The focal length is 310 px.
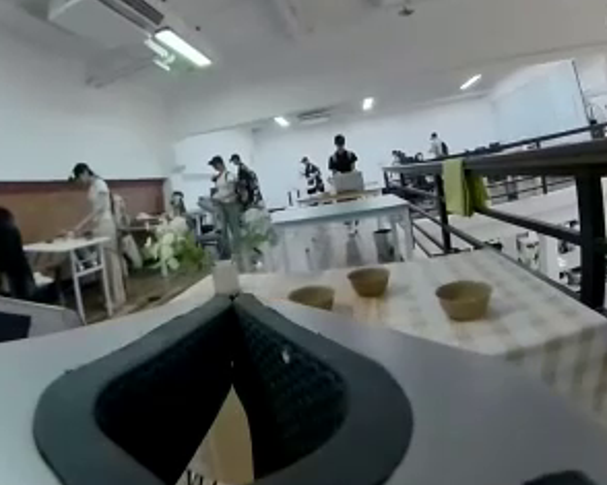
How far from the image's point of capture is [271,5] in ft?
10.68

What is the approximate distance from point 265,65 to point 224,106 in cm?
96.4

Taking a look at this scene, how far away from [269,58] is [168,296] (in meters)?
3.78

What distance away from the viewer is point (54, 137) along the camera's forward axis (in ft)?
8.59

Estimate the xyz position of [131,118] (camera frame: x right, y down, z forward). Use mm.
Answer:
(-2511, -1730, 3828)

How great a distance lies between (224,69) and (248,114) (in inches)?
35.95

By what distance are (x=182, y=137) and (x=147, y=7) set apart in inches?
115.07

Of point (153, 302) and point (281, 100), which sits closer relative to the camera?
point (153, 302)

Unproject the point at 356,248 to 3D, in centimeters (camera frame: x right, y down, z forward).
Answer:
(69.5, 8.9, 430.0)

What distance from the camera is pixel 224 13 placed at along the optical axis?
3.13 metres

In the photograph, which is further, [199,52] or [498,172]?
[199,52]

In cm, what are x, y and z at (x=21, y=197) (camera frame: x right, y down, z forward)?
(-273.4, -27.0, 229.2)

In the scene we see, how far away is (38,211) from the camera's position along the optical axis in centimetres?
250.2

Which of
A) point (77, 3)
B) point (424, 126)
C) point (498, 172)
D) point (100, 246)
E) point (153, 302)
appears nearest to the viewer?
point (498, 172)

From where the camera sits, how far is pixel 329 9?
371.6 centimetres

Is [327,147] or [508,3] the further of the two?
[327,147]

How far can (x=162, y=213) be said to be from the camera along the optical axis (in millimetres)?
4782

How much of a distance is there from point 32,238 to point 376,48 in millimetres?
5179

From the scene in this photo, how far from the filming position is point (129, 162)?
387.1cm

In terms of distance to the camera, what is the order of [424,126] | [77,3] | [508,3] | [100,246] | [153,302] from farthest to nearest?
[424,126] → [508,3] → [153,302] → [100,246] → [77,3]

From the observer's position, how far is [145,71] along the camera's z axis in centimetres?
373.0

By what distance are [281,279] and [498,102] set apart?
5867 millimetres

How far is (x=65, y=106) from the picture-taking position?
8.829 feet
